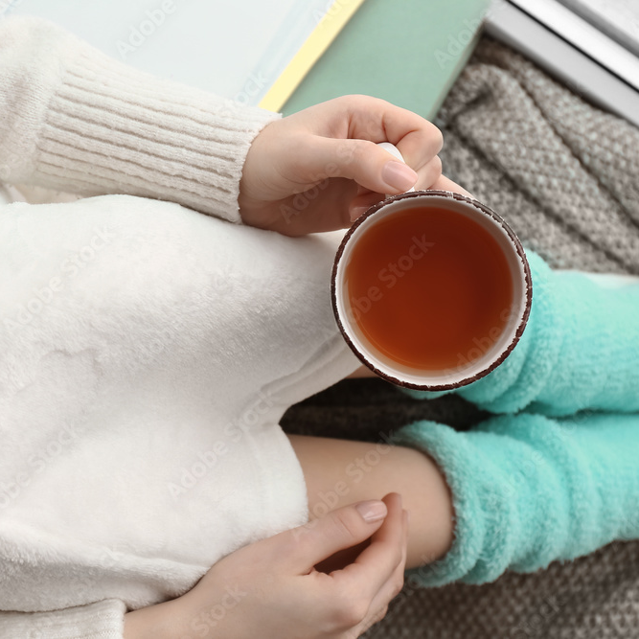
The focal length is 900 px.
<question>Hey, which is nearer the camera, pixel (109, 233) or the white ceramic mug seen at (492, 346)?</question>
<answer>white ceramic mug seen at (492, 346)</answer>
<question>Which is farther from the spot the photo was taken from, pixel (621, 480) or pixel (209, 292)?</question>
<answer>pixel (621, 480)</answer>
<question>Can you measure the mug of tea seen at (431, 288) to the white ceramic mug seen at (492, 346)? (in mm) A rough figure will do.</question>
<answer>46</answer>
